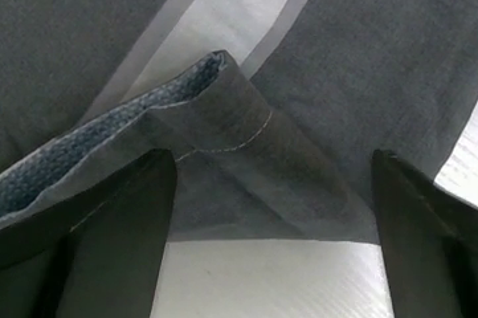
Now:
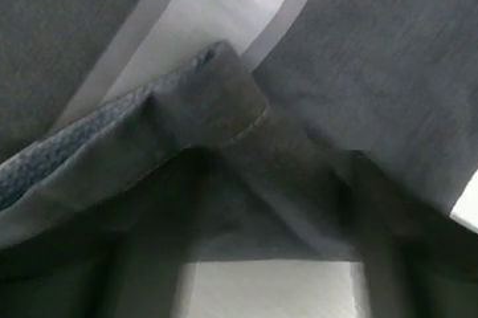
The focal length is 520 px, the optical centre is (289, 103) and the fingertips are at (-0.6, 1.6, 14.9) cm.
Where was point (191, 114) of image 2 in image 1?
[205, 122]
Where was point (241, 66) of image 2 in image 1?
[243, 74]
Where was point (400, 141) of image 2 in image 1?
[378, 138]
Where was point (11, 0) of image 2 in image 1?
[48, 15]
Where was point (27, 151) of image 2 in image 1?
[46, 147]
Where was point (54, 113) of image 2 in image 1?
[82, 109]
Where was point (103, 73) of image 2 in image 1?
[125, 75]
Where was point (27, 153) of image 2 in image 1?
[46, 148]
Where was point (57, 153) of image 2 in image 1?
[73, 148]
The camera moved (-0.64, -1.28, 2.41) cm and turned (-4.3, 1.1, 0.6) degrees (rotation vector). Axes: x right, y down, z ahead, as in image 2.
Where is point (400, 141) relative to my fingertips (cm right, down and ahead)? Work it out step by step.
Same point in image 1: (378, 138)
Lens distortion: small
Corrected for the turn = (378, 138) rotated by (4.3, -1.1, -0.6) degrees = (368, 98)
Shift in y = 98 − 141 = -43 px
Pixels from centre = 98 − 103 = -5 px
Depth = (focal length × move down − pixels from centre × move ahead) / shift = (520 × (-1.28) − (-5) × 2.41) / (-43) = (-665.6 − (-12.05)) / (-43) = -653.55 / (-43) = 15.2 cm
Right of the camera = (x − centre x) × depth / focal length = (400 − 289) × 15.2 / 520 = 3.2 cm
Down from the camera = (y − centre y) × depth / focal length = (141 − 103) × 15.2 / 520 = 1.1 cm
Offset = (right, down, depth) − fingertips = (3.2, 1.1, 15.2) − (-0.6, 1.6, 14.9) = (3.8, -0.5, 0.3) cm
If I closed now, would that point be between the fingertips? maybe
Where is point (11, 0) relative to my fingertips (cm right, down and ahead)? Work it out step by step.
Same point in image 1: (48, 15)
Lens distortion: small
Corrected for the turn = (48, 15) rotated by (4.3, -1.1, -0.6) degrees = (31, -24)
Shift in y = -24 − 0 = -24 px
Pixels from centre = -24 − 103 = -127 px
Depth = (focal length × move down − pixels from centre × move ahead) / shift = (520 × (-1.28) − (-127) × 2.41) / (-24) = (-665.6 − (-306.07)) / (-24) = -359.53 / (-24) = 15.0 cm
Right of the camera = (x − centre x) × depth / focal length = (11 − 289) × 15.0 / 520 = -8.0 cm
Down from the camera = (y − centre y) × depth / focal length = (0 − 103) × 15.0 / 520 = -3.0 cm
Offset = (right, down, depth) − fingertips = (-8.0, -3.0, 15.0) − (-0.6, 1.6, 14.9) = (-7.4, -4.6, 0.1) cm
If I closed now, would that point be between the fingertips? no
